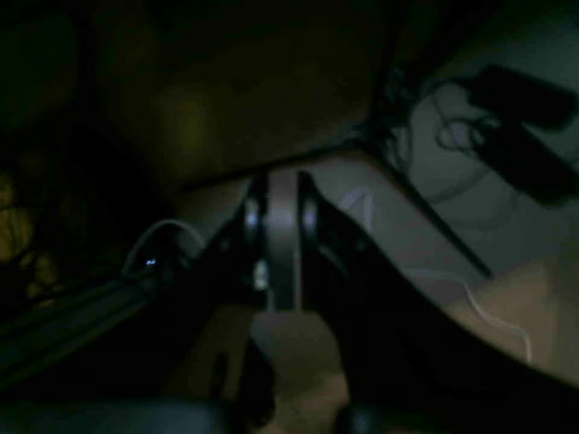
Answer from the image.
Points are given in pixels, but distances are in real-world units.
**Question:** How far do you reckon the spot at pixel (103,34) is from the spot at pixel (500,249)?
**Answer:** roughly 0.419 m

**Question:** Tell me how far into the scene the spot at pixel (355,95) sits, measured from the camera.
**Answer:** roughly 0.309 m

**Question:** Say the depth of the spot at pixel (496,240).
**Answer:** roughly 0.286 m

